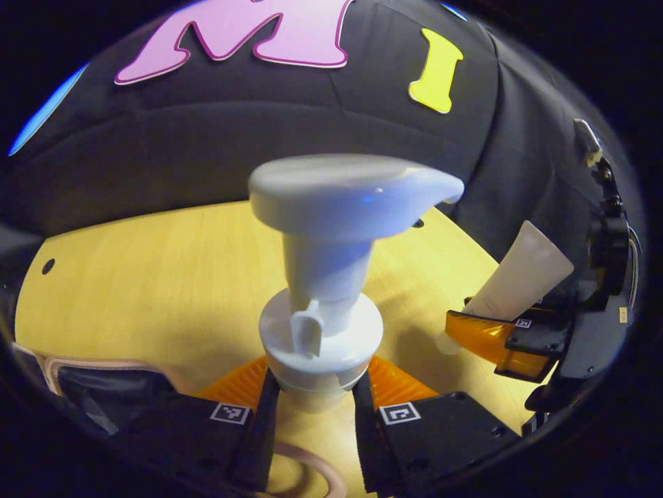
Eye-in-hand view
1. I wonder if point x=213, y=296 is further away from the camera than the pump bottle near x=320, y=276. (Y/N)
Y
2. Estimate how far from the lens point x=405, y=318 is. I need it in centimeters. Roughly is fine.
28 cm
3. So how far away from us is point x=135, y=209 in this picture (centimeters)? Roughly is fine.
32 cm
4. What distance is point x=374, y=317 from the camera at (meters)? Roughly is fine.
0.08 m
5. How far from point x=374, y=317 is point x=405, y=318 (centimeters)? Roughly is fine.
23 cm
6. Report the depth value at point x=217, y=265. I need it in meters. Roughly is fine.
0.31 m
